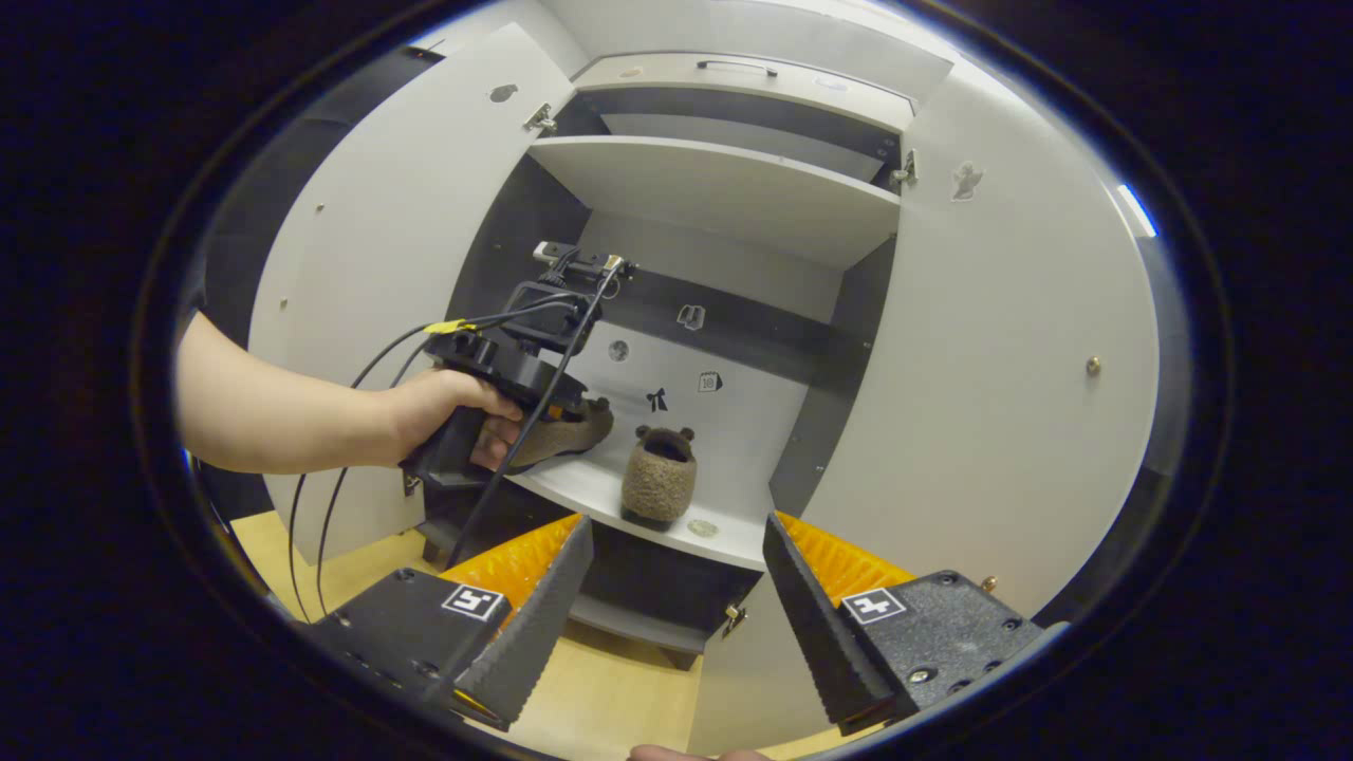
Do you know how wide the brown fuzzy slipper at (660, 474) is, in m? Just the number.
0.067

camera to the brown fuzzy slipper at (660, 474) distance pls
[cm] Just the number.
30.8

